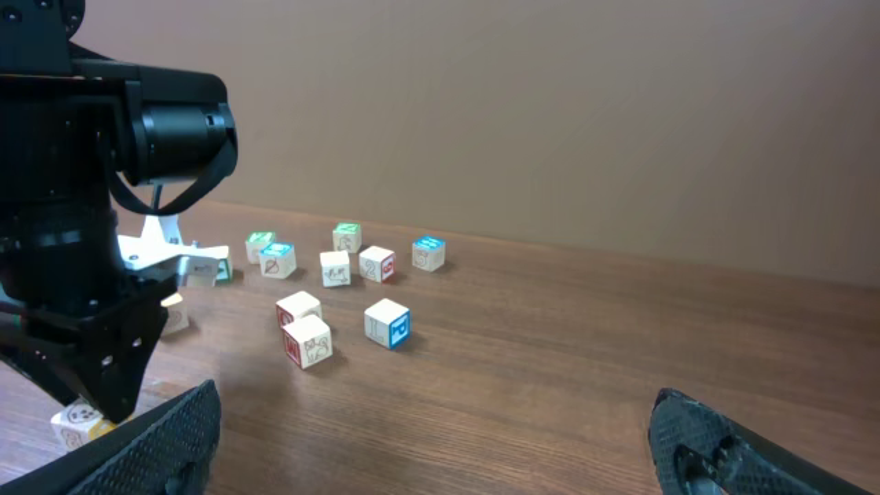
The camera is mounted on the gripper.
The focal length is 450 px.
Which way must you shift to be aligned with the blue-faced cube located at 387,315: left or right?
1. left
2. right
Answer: 1.
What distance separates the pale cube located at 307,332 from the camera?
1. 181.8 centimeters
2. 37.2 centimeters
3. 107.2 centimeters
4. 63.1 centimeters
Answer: 2.
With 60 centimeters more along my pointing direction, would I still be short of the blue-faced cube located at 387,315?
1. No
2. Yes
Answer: 1.
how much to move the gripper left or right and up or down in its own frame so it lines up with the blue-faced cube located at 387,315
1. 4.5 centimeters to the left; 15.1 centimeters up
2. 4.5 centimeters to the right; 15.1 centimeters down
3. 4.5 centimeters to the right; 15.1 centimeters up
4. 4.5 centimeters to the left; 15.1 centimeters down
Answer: 4.
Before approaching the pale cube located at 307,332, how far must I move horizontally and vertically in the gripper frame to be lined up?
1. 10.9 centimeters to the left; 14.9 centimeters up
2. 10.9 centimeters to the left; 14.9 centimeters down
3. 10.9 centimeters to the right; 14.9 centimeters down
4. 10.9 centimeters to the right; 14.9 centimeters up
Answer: 2.
